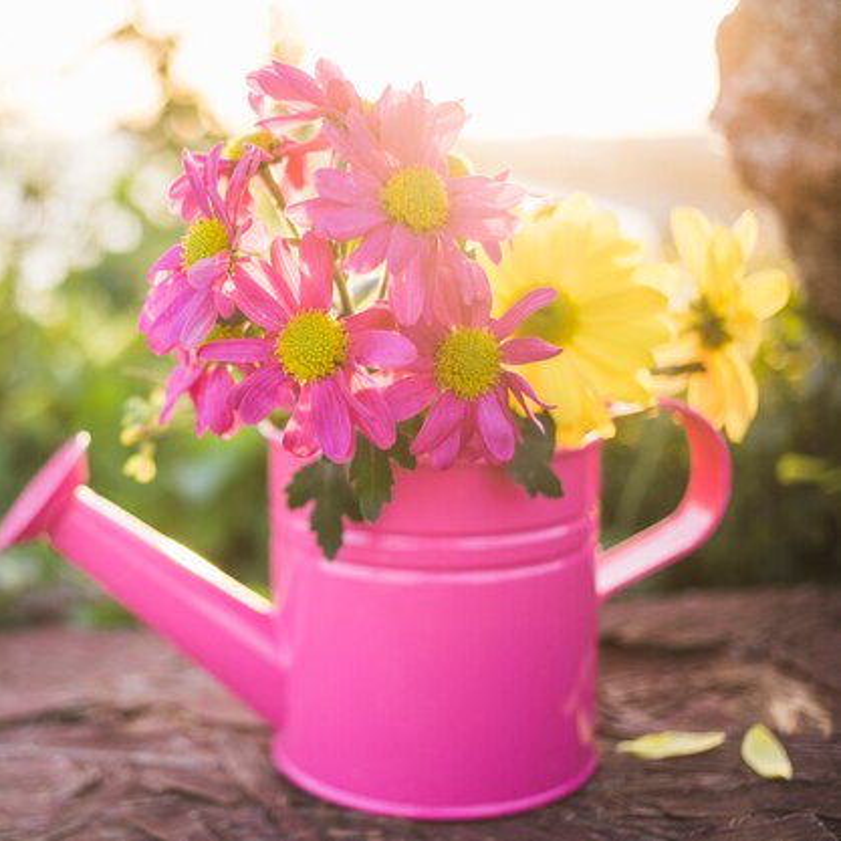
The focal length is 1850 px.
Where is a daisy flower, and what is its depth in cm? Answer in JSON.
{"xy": [583, 313], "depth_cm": 46.6}
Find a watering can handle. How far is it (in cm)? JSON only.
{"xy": [682, 517], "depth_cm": 52.1}
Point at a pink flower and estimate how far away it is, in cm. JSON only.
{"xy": [412, 204], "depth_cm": 43.3}
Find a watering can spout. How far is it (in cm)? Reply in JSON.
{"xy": [152, 577], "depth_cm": 53.1}
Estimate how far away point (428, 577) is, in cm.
48.8
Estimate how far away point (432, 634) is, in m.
0.49
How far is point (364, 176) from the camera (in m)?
0.43
